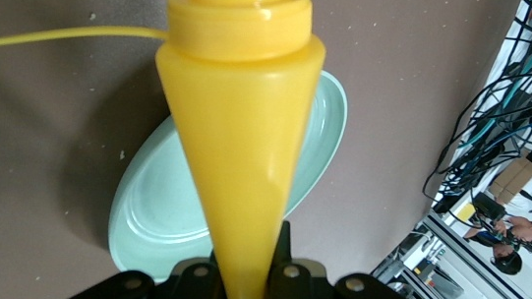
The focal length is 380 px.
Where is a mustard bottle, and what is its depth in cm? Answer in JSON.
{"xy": [239, 61], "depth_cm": 8.8}
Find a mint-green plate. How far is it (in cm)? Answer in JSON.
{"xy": [158, 230], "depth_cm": 28.1}
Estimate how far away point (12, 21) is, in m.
0.148
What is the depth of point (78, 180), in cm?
21.2
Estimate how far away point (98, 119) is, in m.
0.198
